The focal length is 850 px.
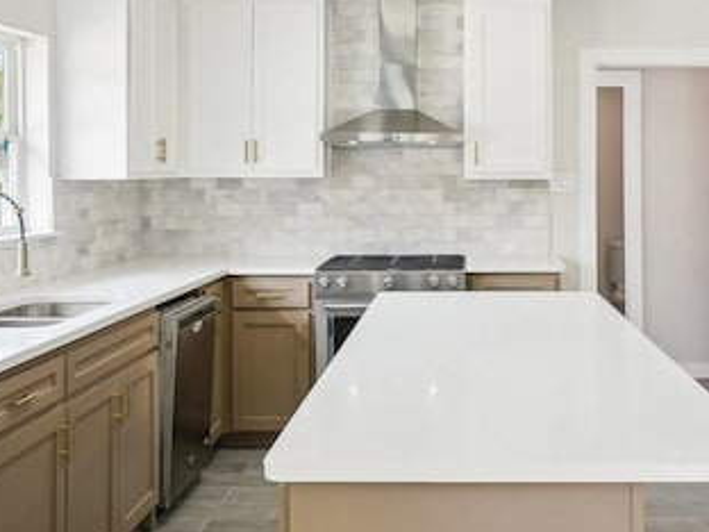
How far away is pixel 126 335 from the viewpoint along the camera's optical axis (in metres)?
3.18

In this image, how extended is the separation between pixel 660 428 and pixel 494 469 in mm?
341

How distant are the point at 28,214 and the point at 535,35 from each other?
8.41 ft

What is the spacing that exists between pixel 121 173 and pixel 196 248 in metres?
0.98

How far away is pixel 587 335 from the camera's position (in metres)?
2.38

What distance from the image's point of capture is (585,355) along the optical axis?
6.97ft

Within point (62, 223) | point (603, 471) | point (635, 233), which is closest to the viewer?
point (603, 471)

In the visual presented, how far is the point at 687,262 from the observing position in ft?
18.1

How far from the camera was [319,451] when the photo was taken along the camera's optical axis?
1493 millimetres

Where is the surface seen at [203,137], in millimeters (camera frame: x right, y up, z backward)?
(-777, 682, -4607)

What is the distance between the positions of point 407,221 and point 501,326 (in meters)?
2.28

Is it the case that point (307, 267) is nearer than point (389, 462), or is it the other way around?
point (389, 462)

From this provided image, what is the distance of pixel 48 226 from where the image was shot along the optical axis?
158 inches

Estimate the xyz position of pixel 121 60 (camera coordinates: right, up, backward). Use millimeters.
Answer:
(-1040, 941, -4008)

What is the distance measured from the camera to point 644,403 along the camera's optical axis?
5.49ft

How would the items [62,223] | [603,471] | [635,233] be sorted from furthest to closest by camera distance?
[635,233] > [62,223] > [603,471]

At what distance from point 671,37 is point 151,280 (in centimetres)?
301

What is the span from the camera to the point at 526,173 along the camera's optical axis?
441cm

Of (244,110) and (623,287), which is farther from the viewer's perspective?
(623,287)

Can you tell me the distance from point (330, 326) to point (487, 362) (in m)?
2.15

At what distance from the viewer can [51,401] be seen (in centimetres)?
264

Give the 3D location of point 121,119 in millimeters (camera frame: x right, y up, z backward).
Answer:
(-1035, 672, -4018)

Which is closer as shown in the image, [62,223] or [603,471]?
[603,471]
